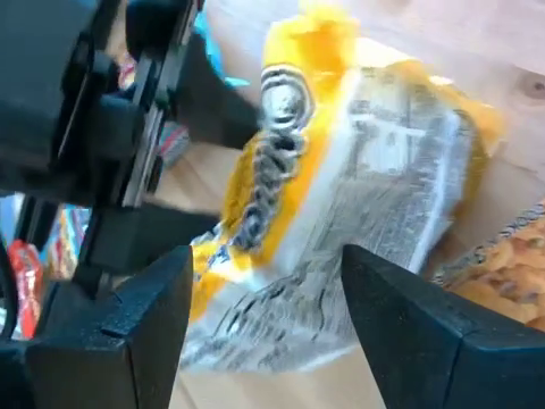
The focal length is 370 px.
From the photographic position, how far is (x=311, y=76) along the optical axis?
0.354 feet

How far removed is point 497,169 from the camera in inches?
5.98

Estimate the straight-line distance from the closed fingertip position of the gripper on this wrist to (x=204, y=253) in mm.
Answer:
23

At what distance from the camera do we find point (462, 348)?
63 mm

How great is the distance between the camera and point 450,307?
73 mm

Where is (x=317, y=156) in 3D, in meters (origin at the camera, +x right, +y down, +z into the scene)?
(0.012, -0.013, 0.104)

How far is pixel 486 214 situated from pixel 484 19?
79 millimetres

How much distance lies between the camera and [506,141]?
0.150 m

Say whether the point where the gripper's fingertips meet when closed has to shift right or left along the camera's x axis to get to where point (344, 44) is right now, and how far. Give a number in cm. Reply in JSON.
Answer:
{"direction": "right", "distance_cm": 2.0}

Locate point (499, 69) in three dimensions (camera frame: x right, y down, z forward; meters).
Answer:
(0.089, -0.053, 0.153)

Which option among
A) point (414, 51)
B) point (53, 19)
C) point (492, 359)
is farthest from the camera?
point (414, 51)

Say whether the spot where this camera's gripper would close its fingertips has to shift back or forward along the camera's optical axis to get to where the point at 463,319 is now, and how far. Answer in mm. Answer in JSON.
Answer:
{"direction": "back", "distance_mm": 42}

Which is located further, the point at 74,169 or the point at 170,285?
the point at 74,169

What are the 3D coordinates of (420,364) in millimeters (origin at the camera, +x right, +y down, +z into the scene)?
(29, 31, 74)

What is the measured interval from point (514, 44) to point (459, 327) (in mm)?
134

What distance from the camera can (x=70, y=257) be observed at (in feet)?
1.131

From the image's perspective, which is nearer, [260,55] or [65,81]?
[65,81]

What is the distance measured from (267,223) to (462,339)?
0.057m

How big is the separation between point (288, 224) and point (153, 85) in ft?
0.279

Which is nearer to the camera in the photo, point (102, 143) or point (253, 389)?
point (102, 143)

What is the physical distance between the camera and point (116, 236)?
0.137 metres

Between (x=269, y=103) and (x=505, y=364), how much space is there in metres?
0.083

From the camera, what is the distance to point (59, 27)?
98 millimetres

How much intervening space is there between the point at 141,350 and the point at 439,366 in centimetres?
5.3

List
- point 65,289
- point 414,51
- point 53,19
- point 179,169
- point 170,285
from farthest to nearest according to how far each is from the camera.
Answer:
point 179,169 > point 414,51 > point 65,289 > point 53,19 > point 170,285

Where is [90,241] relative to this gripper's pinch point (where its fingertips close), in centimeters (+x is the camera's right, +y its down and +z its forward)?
(-7.1, -0.4, 2.7)

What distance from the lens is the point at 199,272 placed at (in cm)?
11.0
